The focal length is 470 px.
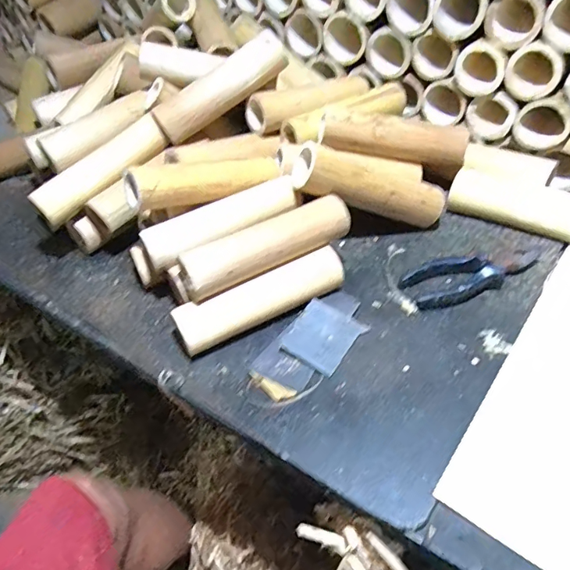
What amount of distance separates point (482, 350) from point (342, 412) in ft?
0.497

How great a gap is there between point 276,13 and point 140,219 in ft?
1.267

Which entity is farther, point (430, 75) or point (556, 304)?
point (430, 75)

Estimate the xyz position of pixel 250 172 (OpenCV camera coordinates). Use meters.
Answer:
(-0.040, -0.128, 0.534)

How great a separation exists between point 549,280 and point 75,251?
0.573m

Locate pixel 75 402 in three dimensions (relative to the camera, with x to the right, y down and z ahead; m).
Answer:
(-0.413, 0.231, 0.919)

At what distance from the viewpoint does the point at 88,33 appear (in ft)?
3.264

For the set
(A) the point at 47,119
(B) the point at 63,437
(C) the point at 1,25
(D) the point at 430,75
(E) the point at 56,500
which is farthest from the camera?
(C) the point at 1,25

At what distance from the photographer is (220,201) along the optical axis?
1.717 feet

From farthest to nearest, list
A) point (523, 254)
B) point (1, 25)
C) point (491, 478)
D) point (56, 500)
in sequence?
point (1, 25), point (523, 254), point (56, 500), point (491, 478)

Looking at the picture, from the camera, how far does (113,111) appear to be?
631 millimetres

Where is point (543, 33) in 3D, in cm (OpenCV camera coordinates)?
(28.5, -27.7, 51.4)

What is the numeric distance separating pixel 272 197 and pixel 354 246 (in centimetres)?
12.2

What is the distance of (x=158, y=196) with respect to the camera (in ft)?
1.568

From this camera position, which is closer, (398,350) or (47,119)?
(398,350)

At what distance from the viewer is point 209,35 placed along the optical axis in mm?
654

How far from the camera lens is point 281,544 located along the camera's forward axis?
0.649 m

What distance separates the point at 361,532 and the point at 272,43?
0.546 m

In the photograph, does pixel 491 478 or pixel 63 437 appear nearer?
pixel 491 478

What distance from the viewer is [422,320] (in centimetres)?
48.3

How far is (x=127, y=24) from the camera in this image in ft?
3.012

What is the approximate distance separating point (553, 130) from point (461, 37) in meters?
0.159

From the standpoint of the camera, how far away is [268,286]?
1.575 ft
